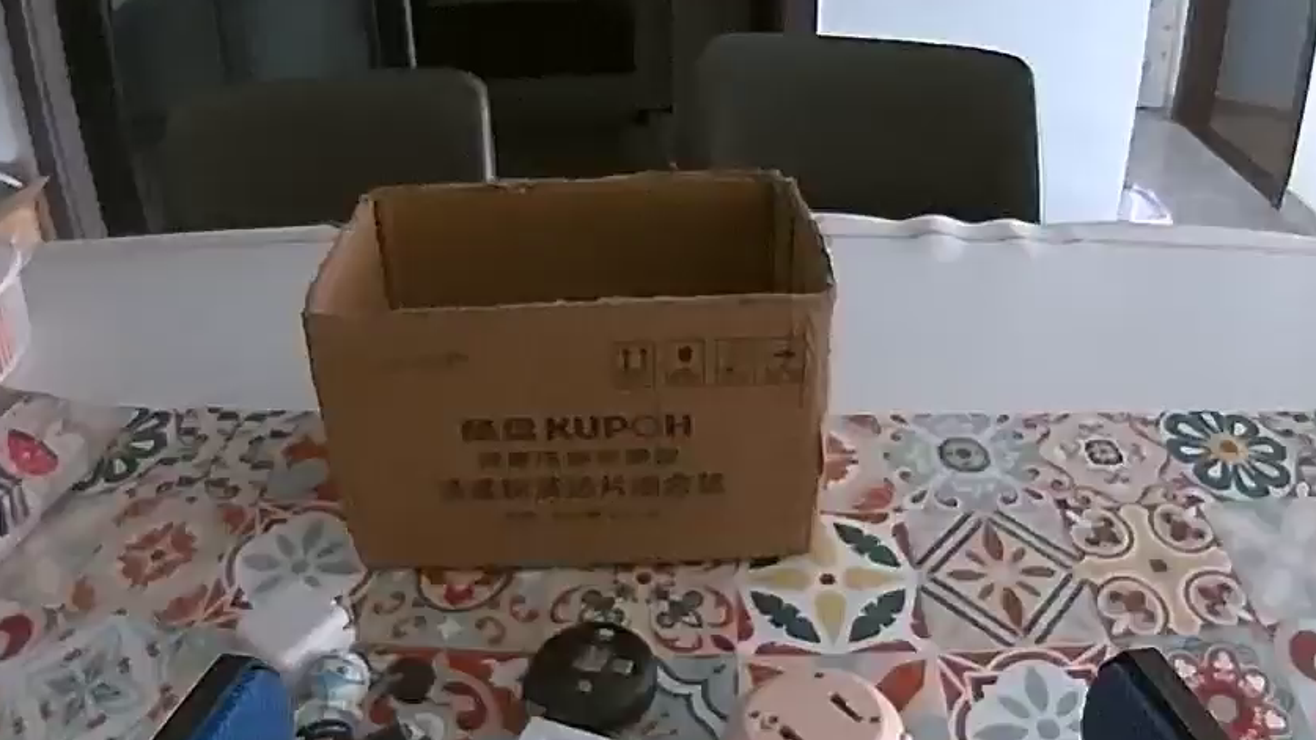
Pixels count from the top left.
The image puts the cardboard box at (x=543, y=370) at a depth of 0.406 metres.
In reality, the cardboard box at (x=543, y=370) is 0.223 metres wide.
